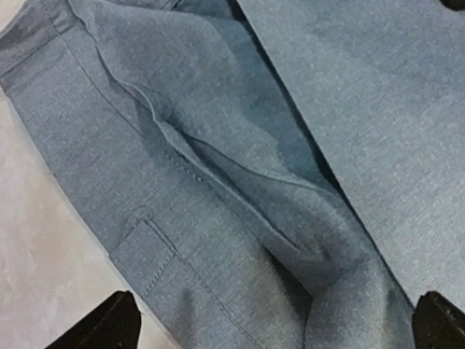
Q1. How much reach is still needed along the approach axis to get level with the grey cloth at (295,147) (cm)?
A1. 9.4 cm

